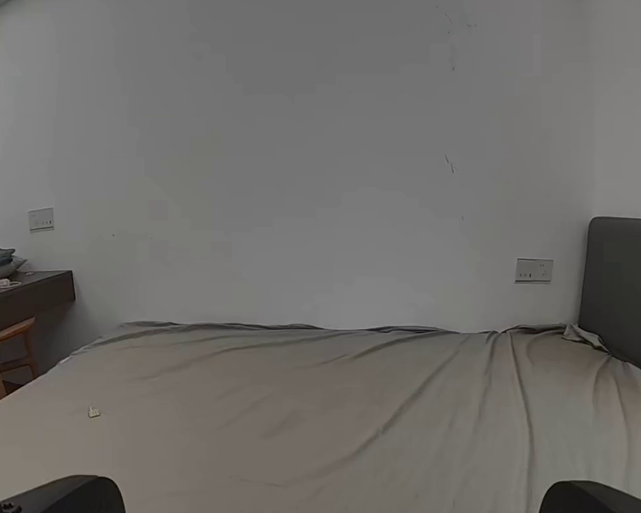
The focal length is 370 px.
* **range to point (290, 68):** 1.32 m
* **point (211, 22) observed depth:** 1.30 m
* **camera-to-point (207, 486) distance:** 0.52 m
